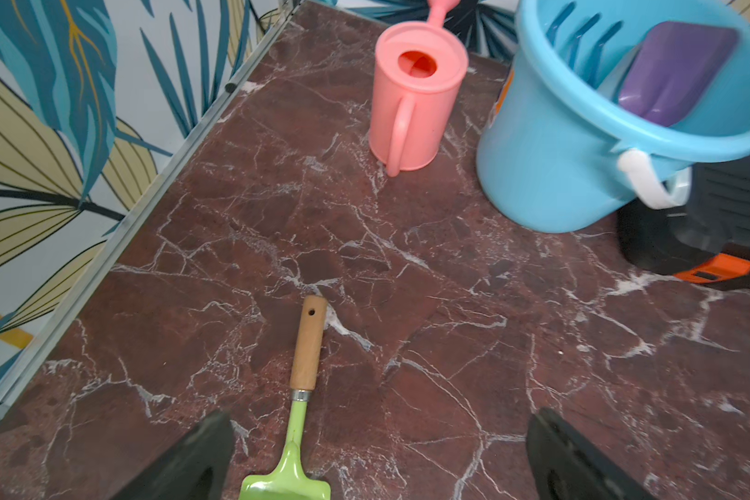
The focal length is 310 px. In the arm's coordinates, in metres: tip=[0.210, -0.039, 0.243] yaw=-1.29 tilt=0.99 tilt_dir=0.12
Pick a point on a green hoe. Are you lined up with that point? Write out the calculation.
Green hoe: at (283, 490)
Spot straight below the gripper: (319, 424)
Offset right in the picture ≈ -0.027 m
Offset up in the picture ≈ -0.046 m
Picture right, in the arm's axes = (cos(yaw), sin(yaw)) = (cos(-1.29), sin(-1.29)) = (0.277, -0.961)
Picture up, in the arm's axes = (-sin(yaw), cos(yaw)) = (0.961, 0.277)
Move = offset right · picture right + offset up · picture up = -0.027 · (0.277, -0.961) + (-0.046) · (0.961, 0.277) = (-0.052, 0.013) m
Goal = tip + move = (0.210, -0.039) + (-0.052, 0.013) = (0.158, -0.026) m
Length of the move = √((-0.052)² + 0.013²) = 0.054 m
Lined up (within 0.02 m)? 0.054 ≥ 0.02, so no
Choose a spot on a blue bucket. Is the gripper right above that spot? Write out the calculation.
Blue bucket: at (565, 160)
Spot straight below the gripper: (319, 424)
Offset right in the picture ≈ 0.174 m
Offset up in the picture ≈ 0.183 m
Picture right, in the arm's axes = (cos(yaw), sin(yaw)) = (cos(-1.29), sin(-1.29)) = (0.277, -0.961)
Picture up, in the arm's axes = (-sin(yaw), cos(yaw)) = (0.961, 0.277)
Move = offset right · picture right + offset up · picture up = 0.174 · (0.277, -0.961) + 0.183 · (0.961, 0.277) = (0.224, -0.117) m
Goal = tip + move = (0.210, -0.039) + (0.224, -0.117) = (0.434, -0.156) m
Length of the move = √(0.224² + (-0.117)²) = 0.253 m
Lined up (within 0.02 m)? 0.253 ≥ 0.02, so no
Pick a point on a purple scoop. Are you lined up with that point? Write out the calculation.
Purple scoop: at (685, 52)
Spot straight below the gripper: (319, 424)
Offset right in the picture ≈ 0.245 m
Offset up in the picture ≈ 0.242 m
Picture right, in the arm's axes = (cos(yaw), sin(yaw)) = (cos(-1.29), sin(-1.29)) = (0.277, -0.961)
Picture up, in the arm's axes = (-sin(yaw), cos(yaw)) = (0.961, 0.277)
Move = offset right · picture right + offset up · picture up = 0.245 · (0.277, -0.961) + 0.242 · (0.961, 0.277) = (0.300, -0.168) m
Goal = tip + move = (0.210, -0.039) + (0.300, -0.168) = (0.510, -0.207) m
Length of the move = √(0.300² + (-0.168)²) = 0.344 m
Lined up (within 0.02 m)? 0.344 ≥ 0.02, so no
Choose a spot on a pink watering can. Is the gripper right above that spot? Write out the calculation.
Pink watering can: at (421, 54)
Spot straight below the gripper: (319, 424)
Offset right in the picture ≈ 0.063 m
Offset up in the picture ≈ 0.311 m
Picture right, in the arm's axes = (cos(yaw), sin(yaw)) = (cos(-1.29), sin(-1.29)) = (0.277, -0.961)
Picture up, in the arm's axes = (-sin(yaw), cos(yaw)) = (0.961, 0.277)
Move = offset right · picture right + offset up · picture up = 0.063 · (0.277, -0.961) + 0.311 · (0.961, 0.277) = (0.316, 0.026) m
Goal = tip + move = (0.210, -0.039) + (0.316, 0.026) = (0.526, -0.013) m
Length of the move = √(0.316² + 0.026²) = 0.317 m
Lined up (within 0.02 m)? 0.317 ≥ 0.02, so no
